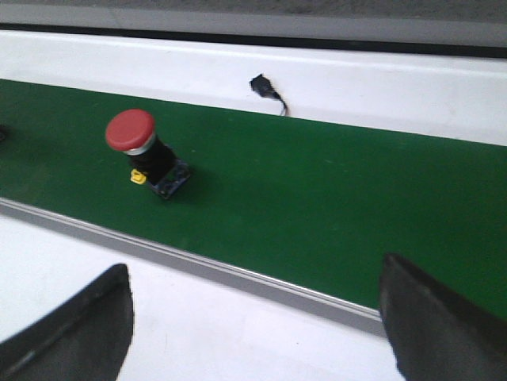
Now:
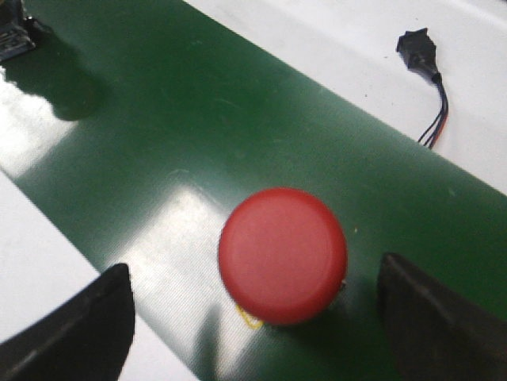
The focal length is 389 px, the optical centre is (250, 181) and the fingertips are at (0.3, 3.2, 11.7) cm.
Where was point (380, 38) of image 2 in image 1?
[242, 87]
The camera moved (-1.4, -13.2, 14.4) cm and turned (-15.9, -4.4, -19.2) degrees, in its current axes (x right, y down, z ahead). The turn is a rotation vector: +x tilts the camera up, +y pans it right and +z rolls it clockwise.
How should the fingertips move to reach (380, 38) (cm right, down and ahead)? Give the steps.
Match in image 1: (242, 87)
Lens distortion: small
Without the rotation = (242, 87) rotated by (15.9, 4.4, 19.2) degrees = (327, -29)
Parallax in y = -29 − 38 = -67 px
Pixels from centre = -29 − 181 = -210 px
Depth = (focal length × move down − pixels from centre × move ahead) / parallax = (389 × (-13.2) − (-210) × 14.4) / (-67) = (-5134.8 − (-3024)) / (-67) = -2110.8 / (-67) = 31.5 cm
Right of the camera ≈ 10.4 cm
Down from the camera ≈ -11.4 cm
Offset = (right, down, depth) − fingertips = (10.4, -11.4, 31.5) − (0.3, 3.2, 11.7) = (10.1, -14.6, 19.8) cm
Is that point where the fingertips would close? no
